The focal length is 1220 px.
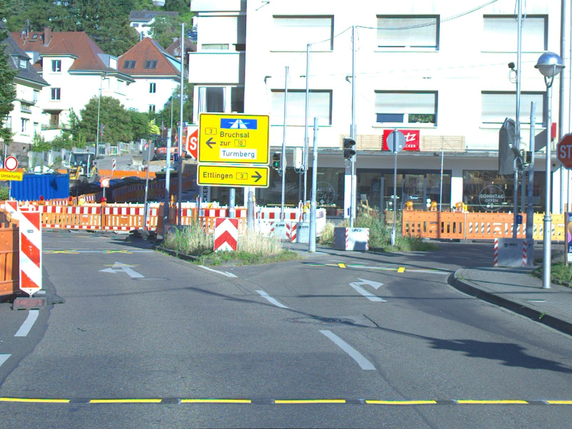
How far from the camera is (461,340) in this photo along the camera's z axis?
43.1ft

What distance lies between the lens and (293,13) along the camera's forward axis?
4953 cm

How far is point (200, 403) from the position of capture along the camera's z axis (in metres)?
8.94

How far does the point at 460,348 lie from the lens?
12.5 meters

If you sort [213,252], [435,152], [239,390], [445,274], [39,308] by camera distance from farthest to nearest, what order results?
1. [435,152]
2. [213,252]
3. [445,274]
4. [39,308]
5. [239,390]

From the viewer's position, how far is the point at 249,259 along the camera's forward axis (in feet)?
86.3

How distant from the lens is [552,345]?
42.8 ft

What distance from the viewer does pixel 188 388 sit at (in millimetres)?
9650

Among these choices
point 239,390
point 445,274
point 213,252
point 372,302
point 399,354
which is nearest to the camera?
point 239,390

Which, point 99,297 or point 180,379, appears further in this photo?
point 99,297

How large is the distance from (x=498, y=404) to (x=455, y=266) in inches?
717

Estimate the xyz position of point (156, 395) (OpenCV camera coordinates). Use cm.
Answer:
(-99, 138, 934)

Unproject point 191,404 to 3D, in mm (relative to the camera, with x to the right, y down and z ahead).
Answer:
(-693, 1380, 8937)

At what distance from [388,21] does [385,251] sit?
1877 cm

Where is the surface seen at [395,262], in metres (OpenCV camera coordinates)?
(2.51, 1.09, 28.09)

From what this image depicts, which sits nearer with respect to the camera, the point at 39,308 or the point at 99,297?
the point at 39,308

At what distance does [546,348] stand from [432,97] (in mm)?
36690

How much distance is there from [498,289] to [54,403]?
1182 centimetres

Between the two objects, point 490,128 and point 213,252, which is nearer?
point 213,252

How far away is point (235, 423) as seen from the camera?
8339 mm

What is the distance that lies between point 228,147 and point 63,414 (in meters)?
20.8

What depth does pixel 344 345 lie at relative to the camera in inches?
492

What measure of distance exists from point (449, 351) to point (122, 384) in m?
3.75
